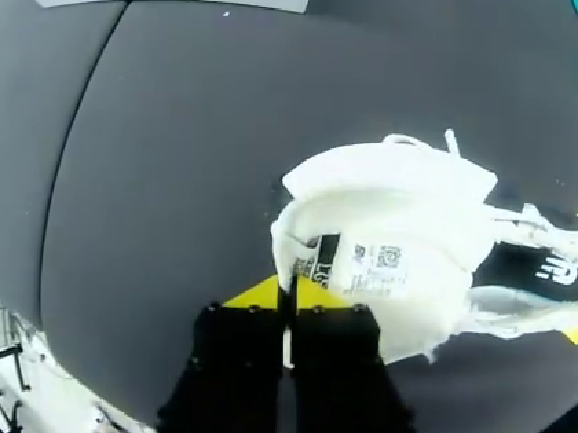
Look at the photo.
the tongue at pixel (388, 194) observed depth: 12.8 cm
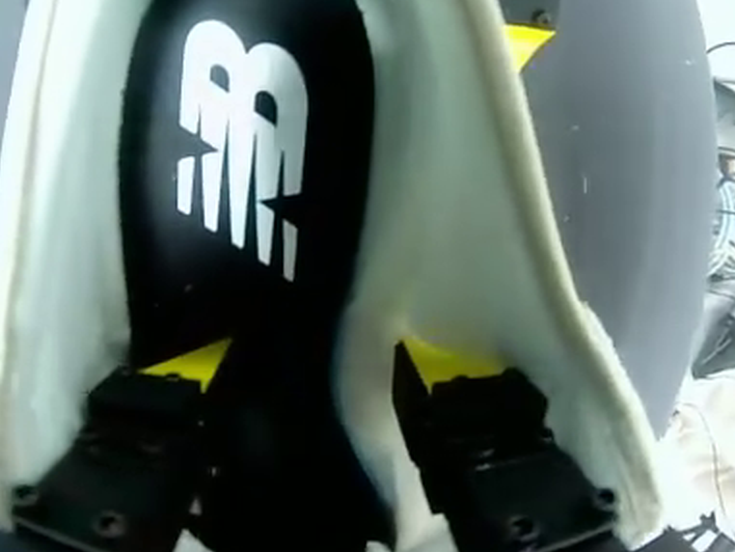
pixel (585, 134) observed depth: 13.1 cm
